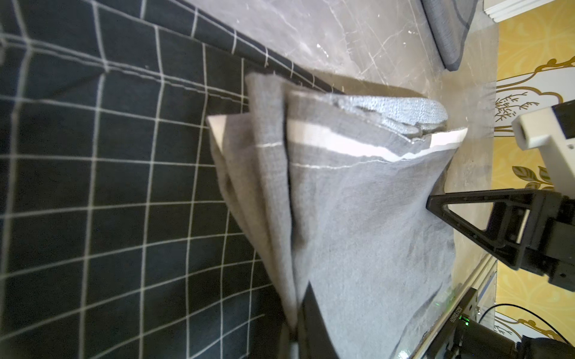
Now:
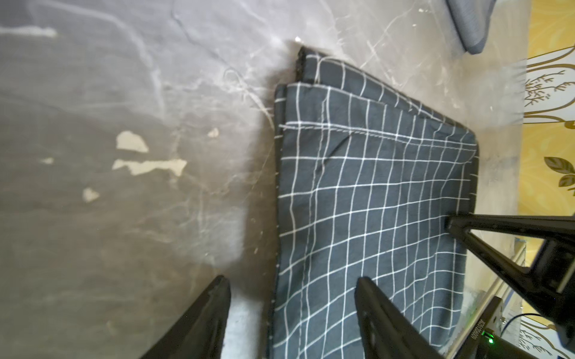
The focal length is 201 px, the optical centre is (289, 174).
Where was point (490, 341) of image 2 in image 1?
[467, 324]
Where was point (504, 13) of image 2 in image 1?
[476, 40]
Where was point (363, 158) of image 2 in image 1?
moved
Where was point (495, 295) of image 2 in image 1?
[471, 287]
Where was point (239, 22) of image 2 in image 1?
[279, 29]
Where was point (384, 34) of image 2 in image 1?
[381, 48]
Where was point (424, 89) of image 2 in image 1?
[411, 95]
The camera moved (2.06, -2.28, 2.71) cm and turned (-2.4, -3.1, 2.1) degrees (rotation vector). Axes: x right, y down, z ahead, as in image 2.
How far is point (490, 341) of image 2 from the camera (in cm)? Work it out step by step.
In image 1: (467, 324)
Lens distortion: small, but non-square pixels can throw off triangulation
Depth ≈ 28.9 cm
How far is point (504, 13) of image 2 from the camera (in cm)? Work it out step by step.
In image 1: (476, 40)
Lens distortion: small, but non-square pixels can throw off triangulation
Depth ≈ 29.1 cm
